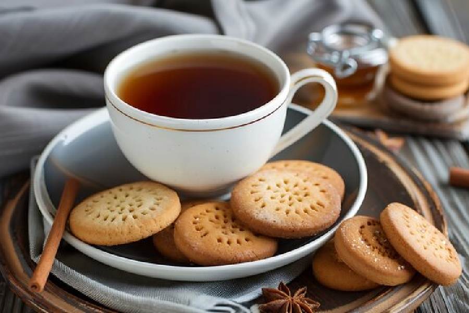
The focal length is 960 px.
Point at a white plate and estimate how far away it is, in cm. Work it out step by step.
Position in the image: (111, 170)
Endpoints: (33, 186), (361, 196)
Size in the image = sqrt((361 - 33)**2 + (196 - 186)**2) = 328 px
True size ~ 18.7 cm
Depth = focal length * true size / size in the image = 960 * 18.7 / 328 = 54.7 cm
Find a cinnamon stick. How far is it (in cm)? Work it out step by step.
Position in the image: (54, 237)
Endpoints: (35, 291), (75, 179)
Size in the image = sqrt((75 - 35)**2 + (291 - 179)**2) = 119 px
True size ~ 5.9 cm
Depth = focal length * true size / size in the image = 960 * 5.9 / 119 = 47.6 cm
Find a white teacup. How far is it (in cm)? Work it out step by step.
Position in the image: (209, 137)
Endpoints: (113, 128), (332, 109)
Size in the image = sqrt((332 - 113)**2 + (128 - 109)**2) = 220 px
True size ~ 11.4 cm
Depth = focal length * true size / size in the image = 960 * 11.4 / 220 = 49.7 cm
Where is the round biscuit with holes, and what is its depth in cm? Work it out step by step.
Position in the image: (125, 214)
Endpoints: (70, 226), (178, 200)
Size in the image = sqrt((178 - 70)**2 + (226 - 200)**2) = 111 px
True size ~ 5.6 cm
Depth = focal length * true size / size in the image = 960 * 5.6 / 111 = 48.4 cm
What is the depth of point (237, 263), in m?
0.467
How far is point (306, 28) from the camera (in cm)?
71.6
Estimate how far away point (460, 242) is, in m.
0.550
